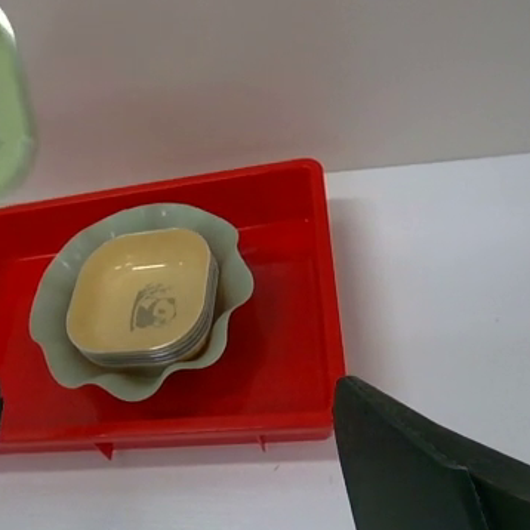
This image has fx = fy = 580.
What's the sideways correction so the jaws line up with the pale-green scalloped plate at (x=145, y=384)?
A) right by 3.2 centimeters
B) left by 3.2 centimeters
B)
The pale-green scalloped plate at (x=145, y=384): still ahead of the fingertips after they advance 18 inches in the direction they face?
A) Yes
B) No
B)
